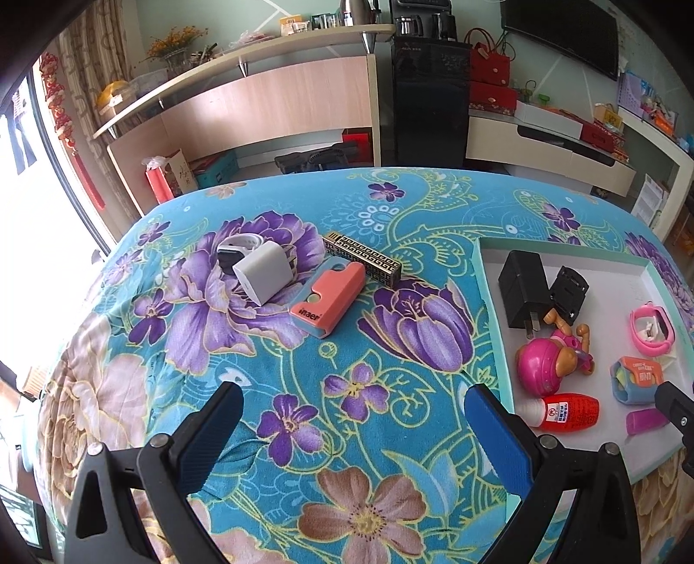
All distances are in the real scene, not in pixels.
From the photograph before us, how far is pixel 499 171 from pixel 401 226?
4.602ft

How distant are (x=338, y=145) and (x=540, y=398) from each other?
133.9 cm

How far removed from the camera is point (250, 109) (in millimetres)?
1029

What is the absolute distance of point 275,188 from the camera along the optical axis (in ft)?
1.16

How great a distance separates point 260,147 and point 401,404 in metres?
1.73

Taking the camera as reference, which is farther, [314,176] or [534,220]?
[314,176]

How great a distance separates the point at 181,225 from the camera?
33.3cm

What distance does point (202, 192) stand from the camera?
1.265 ft

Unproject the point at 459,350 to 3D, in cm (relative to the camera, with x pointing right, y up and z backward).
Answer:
(8.1, -3.4, -18.7)

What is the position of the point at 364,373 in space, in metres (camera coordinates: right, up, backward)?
(0.009, -0.047, -0.184)

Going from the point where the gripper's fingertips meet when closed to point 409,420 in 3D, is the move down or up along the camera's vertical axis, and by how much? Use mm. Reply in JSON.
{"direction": "down", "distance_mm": 40}

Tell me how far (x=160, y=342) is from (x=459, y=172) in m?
0.44

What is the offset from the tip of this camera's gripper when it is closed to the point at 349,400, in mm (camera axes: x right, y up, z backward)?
(-1, -29, -41)

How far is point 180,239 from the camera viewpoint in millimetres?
310

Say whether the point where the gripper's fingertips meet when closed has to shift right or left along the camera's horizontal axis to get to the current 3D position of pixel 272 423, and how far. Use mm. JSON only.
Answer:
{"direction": "left", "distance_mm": 54}

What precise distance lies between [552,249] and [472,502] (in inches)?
9.38

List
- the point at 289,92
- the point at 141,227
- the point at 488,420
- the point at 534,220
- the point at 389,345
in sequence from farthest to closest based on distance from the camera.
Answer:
the point at 289,92, the point at 141,227, the point at 534,220, the point at 389,345, the point at 488,420

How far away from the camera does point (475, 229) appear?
26.0 cm

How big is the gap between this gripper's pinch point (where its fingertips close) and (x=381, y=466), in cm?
6.7

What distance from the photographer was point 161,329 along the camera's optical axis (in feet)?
0.73

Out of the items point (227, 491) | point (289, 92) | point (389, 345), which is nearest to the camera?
point (227, 491)

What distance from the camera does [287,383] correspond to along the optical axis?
0.592ft

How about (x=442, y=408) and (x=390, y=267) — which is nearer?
(x=442, y=408)

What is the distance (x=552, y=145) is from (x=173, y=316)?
5.299 ft

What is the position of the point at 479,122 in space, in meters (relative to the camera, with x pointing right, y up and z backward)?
(0.586, 0.843, -0.903)

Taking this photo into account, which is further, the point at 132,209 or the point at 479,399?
the point at 132,209

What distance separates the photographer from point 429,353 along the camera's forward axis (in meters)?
0.19
